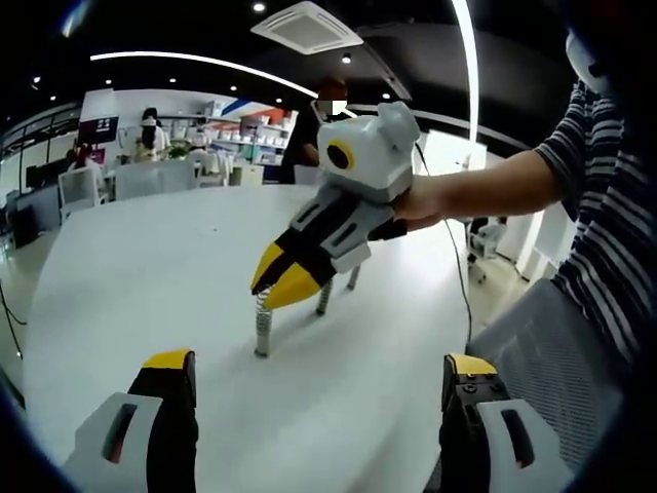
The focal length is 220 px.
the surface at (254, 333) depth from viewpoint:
241 mm
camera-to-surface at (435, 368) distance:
229 mm
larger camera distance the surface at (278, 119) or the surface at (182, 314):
the surface at (278, 119)
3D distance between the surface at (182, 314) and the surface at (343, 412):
225 mm
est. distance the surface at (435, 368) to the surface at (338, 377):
133 mm
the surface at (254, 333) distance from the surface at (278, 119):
5768 mm
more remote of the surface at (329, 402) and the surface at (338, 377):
the surface at (338, 377)
